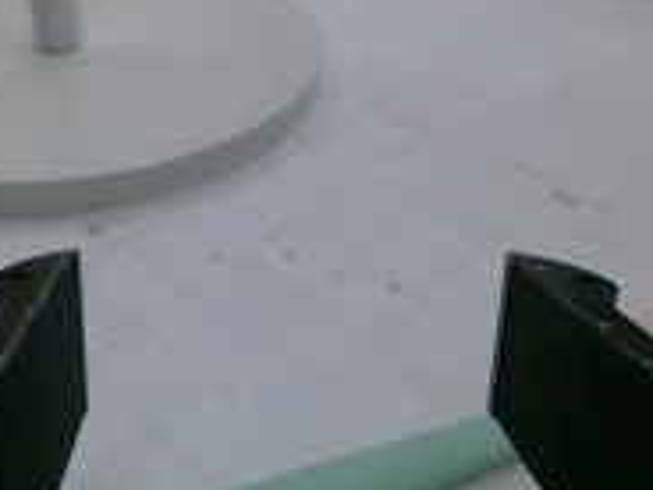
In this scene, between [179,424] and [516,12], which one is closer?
[179,424]

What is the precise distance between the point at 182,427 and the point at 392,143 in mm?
140

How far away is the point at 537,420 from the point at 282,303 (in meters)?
0.11

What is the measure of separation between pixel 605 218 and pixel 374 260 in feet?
0.24

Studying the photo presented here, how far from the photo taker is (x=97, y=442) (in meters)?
0.17

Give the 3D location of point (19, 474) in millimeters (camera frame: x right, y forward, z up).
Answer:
(-32, 76, -24)

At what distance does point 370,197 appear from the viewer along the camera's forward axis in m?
0.25

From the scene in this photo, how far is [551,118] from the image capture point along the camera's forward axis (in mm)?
295

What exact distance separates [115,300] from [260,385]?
0.160ft

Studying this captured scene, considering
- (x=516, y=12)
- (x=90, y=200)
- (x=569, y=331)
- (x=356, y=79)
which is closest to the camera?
(x=569, y=331)

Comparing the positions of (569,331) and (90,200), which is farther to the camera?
(90,200)

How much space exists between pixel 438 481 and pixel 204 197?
0.12 meters

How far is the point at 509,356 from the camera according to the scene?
117 millimetres

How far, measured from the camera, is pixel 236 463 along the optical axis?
0.16 meters

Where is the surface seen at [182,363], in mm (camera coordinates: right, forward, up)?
(-36, 186, -29)

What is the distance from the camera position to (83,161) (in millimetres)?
233

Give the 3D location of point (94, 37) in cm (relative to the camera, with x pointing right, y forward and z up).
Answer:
(-9.5, 30.8, 8.5)

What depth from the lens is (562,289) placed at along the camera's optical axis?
97 mm

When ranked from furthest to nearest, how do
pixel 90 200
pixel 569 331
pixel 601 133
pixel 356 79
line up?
pixel 356 79
pixel 601 133
pixel 90 200
pixel 569 331

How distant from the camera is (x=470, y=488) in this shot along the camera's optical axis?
165mm

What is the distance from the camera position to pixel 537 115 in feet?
0.98

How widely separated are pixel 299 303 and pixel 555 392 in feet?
0.38
